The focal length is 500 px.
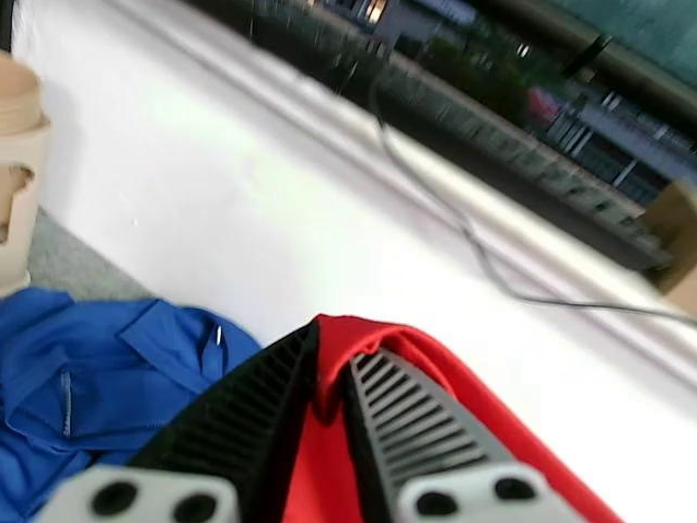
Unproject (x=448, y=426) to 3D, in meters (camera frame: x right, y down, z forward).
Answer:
(0.018, 0.029, 0.090)

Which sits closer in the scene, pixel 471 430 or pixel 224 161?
pixel 471 430

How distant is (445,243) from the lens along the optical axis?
14.65 inches

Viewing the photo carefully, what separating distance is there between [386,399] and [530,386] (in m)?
0.327

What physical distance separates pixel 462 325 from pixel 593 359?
0.305 ft

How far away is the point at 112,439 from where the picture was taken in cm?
34.7

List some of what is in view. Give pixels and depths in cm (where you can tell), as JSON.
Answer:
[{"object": "red shirt", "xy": [324, 464]}, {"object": "blue shirt", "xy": [95, 370], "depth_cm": 38.5}]

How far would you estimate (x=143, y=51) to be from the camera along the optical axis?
0.402m

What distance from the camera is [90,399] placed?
363 millimetres

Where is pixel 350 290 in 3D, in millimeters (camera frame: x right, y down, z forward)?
(2, 24, 415)

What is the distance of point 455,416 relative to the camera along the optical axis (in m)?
0.092

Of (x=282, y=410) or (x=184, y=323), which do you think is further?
(x=184, y=323)

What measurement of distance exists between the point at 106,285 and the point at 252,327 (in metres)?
0.138

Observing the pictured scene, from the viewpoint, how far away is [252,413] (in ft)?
0.309

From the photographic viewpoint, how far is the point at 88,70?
16.93 inches

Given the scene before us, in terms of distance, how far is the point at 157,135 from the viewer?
43.2cm

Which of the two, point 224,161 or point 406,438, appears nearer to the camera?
point 406,438

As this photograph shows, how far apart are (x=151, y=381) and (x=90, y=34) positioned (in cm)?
29.2
